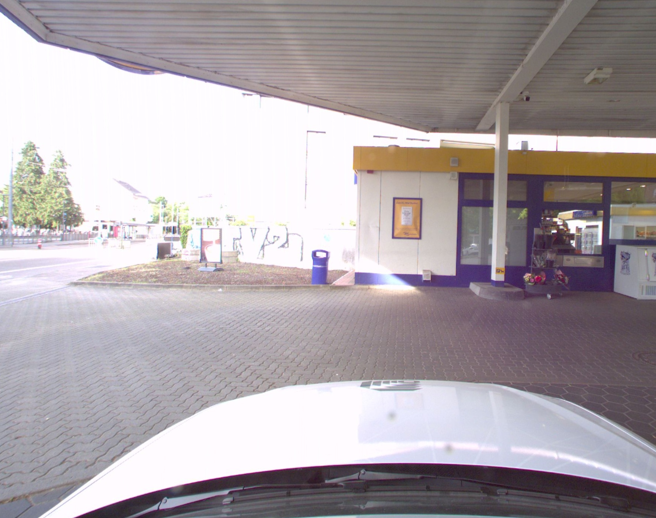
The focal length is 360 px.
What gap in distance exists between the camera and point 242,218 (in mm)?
39013

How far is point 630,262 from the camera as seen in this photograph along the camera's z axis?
7.52 metres

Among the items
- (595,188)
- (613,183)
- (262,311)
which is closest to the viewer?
(262,311)

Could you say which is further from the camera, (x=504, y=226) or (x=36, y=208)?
(x=36, y=208)

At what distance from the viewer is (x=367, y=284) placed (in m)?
9.38

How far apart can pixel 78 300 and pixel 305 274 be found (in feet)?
19.6

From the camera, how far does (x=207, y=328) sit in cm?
635

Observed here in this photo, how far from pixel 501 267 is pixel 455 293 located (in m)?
1.21

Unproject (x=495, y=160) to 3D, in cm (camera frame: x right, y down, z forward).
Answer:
(400, -233, 806)

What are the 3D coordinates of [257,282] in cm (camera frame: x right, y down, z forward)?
(-184, 63, 1056)

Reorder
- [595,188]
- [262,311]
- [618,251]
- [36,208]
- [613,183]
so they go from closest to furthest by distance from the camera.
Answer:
[262,311]
[618,251]
[613,183]
[595,188]
[36,208]

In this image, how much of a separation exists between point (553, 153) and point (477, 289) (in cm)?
395

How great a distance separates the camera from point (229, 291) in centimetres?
1006

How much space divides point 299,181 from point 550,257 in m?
34.0

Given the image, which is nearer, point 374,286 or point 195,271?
point 374,286

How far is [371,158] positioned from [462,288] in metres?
3.98

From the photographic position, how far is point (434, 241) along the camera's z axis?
29.5 feet

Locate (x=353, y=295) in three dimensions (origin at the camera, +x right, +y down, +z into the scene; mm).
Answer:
(633, 829, 8421)

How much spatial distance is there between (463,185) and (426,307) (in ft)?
12.0

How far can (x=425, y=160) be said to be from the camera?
885cm

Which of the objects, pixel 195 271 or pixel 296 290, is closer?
pixel 296 290

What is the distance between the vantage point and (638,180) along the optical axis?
794cm

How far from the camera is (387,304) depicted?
7373 mm
